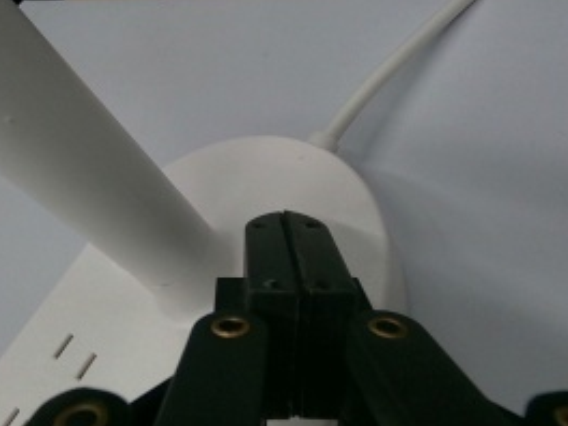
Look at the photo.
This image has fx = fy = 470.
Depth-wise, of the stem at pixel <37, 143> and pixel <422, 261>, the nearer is the stem at pixel <37, 143>.
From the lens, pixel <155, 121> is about 9 inches away.
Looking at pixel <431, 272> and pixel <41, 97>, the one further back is pixel <431, 272>.
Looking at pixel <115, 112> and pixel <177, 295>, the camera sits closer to pixel <177, 295>.
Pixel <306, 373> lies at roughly 3 inches from the camera.
